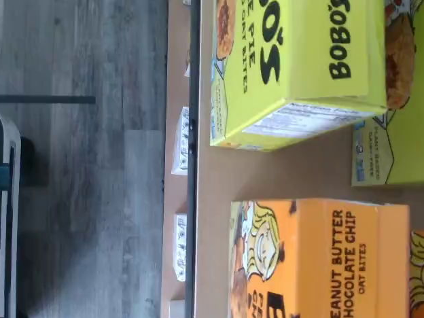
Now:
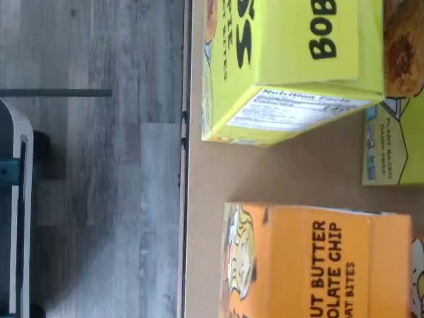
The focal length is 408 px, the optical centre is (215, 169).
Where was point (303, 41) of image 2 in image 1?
[324, 64]
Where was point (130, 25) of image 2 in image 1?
[114, 34]
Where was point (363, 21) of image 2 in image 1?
[370, 48]
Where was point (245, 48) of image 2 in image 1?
[272, 68]
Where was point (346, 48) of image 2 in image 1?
[359, 70]
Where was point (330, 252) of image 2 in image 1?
[346, 235]
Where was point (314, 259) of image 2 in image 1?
[334, 241]
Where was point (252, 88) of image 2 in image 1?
[280, 102]
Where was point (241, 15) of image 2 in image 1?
[267, 40]
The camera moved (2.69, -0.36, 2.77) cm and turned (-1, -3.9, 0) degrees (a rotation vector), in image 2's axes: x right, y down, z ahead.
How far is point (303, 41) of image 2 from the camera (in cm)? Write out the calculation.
Match in image 1: (324, 64)
Lens distortion: small
Without the rotation = (324, 64) rotated by (1, 3.9, 0) degrees = (355, 54)
Parallax in x = 355 - 303 = 52 px
Pixels from centre = 355 - 215 = 140 px
Depth = (focal length * move right - pixels from centre * move ahead) / parallax = (408 * 2.69 - 140 * 2.77) / 52 = (1097.52 - 387.8) / 52 = 709.72 / 52 = 13.6 cm
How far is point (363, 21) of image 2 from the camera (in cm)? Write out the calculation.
Match in image 1: (370, 48)
Lens distortion: small
Without the rotation = (370, 48) rotated by (1, 3.9, 0) degrees = (404, 37)
Parallax in x = 404 - 363 = 41 px
Pixels from centre = 404 - 215 = 189 px
Depth = (focal length * move right - pixels from centre * move ahead) / parallax = (408 * 2.69 - 189 * 2.77) / 41 = (1097.52 - 523.53) / 41 = 573.99 / 41 = 14.0 cm
